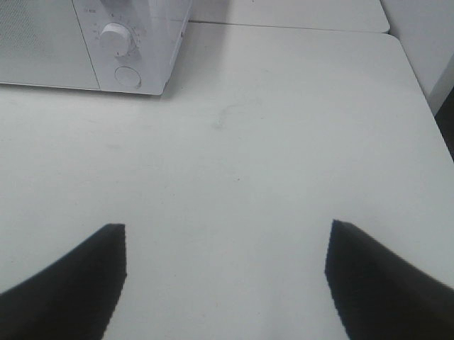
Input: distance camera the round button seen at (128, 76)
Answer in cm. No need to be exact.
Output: About 50cm.
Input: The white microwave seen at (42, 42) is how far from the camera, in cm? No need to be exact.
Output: About 47cm.
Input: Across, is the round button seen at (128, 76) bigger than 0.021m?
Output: Yes.
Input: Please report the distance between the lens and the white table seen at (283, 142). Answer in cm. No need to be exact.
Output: About 49cm.
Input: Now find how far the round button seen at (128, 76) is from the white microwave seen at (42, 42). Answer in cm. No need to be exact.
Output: About 11cm.
